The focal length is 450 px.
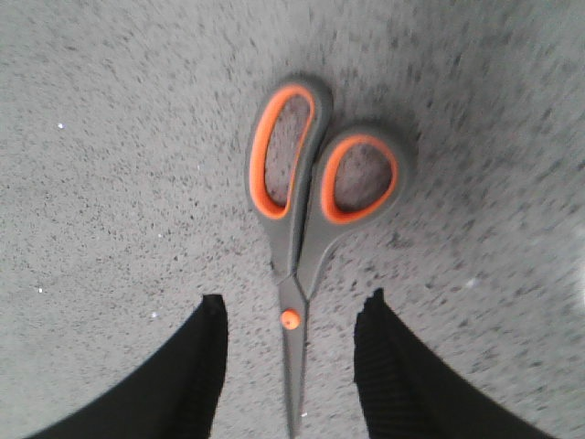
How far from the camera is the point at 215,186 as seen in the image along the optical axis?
9.48 inches

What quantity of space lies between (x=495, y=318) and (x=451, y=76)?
9.8 centimetres

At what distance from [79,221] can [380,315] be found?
0.260 m

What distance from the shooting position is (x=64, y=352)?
0.353 m

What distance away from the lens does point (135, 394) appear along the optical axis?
71 millimetres

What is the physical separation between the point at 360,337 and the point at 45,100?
27.4cm

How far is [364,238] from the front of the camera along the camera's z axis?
0.204m

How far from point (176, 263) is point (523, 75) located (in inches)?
7.95

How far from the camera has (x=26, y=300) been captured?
1.187 feet

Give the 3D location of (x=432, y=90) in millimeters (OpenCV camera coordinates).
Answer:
(54, -43, 176)

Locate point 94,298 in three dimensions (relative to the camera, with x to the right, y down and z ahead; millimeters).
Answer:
(-138, 68, 317)

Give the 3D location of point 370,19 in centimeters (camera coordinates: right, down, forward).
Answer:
(3.1, -7.3, 18.3)

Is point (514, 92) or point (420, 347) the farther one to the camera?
point (514, 92)

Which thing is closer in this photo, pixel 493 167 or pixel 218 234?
pixel 493 167

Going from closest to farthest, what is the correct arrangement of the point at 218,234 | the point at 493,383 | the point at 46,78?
the point at 493,383 → the point at 218,234 → the point at 46,78

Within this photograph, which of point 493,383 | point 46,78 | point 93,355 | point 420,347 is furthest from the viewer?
point 93,355

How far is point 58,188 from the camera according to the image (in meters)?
0.308

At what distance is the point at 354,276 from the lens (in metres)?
0.211

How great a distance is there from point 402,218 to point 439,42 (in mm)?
71

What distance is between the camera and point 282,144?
21.5cm

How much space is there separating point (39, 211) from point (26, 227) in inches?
0.94

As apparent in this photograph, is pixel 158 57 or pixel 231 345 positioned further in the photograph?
pixel 231 345

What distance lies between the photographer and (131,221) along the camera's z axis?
279 millimetres
